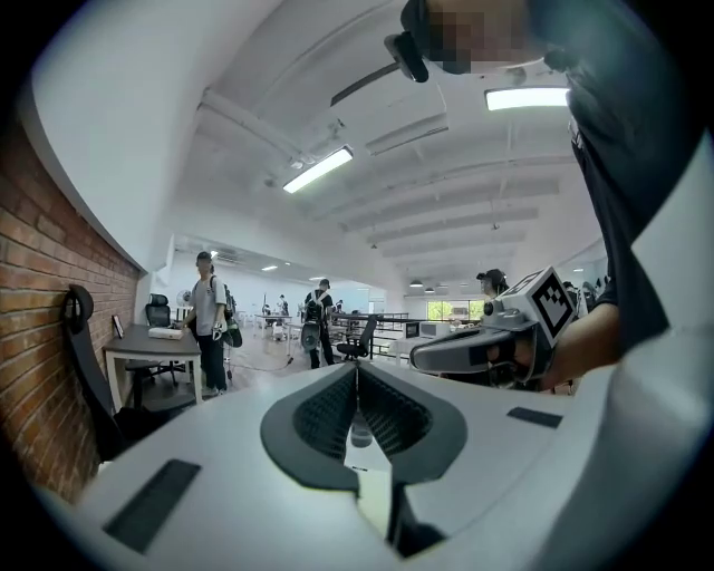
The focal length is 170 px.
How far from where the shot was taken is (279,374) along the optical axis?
2.581m

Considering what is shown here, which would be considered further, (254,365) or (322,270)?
(322,270)

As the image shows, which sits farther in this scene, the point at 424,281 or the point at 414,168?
the point at 424,281

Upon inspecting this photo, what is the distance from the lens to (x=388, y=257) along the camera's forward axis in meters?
6.056

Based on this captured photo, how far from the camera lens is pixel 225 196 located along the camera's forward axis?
2.347m

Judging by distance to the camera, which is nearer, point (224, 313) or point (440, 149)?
point (224, 313)

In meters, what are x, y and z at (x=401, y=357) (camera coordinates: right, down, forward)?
(0.664, 1.114, 2.351)

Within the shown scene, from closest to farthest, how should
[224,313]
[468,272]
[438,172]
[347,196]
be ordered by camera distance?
[224,313]
[438,172]
[347,196]
[468,272]

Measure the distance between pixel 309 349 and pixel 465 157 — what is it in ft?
13.370

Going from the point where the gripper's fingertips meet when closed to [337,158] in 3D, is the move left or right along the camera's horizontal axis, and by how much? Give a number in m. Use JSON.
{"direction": "left", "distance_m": 0.230}

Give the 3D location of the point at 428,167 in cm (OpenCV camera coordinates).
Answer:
(124.3, -197.4, 244.2)

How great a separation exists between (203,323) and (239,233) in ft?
6.154

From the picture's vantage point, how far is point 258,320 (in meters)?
5.392

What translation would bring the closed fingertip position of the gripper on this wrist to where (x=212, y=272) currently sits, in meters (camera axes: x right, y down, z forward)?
(-1.723, -0.173, 1.551)

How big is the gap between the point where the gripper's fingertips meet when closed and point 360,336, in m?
3.213

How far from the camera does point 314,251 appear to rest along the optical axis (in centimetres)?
416.5

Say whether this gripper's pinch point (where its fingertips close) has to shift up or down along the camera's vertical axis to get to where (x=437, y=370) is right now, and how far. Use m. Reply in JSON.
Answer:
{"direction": "down", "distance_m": 0.030}

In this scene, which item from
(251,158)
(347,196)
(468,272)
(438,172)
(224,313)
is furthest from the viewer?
(468,272)

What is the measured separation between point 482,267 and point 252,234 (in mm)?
7066

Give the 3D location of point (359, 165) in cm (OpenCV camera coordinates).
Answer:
(5.7, -195.5, 248.9)

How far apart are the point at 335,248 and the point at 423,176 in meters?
2.956

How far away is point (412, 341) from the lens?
2.274 meters

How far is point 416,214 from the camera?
12.814ft

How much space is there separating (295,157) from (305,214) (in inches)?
91.33

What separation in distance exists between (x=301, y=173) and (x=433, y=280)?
536.0cm

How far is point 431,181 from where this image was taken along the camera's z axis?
2.619 meters

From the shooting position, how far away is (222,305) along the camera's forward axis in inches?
60.98
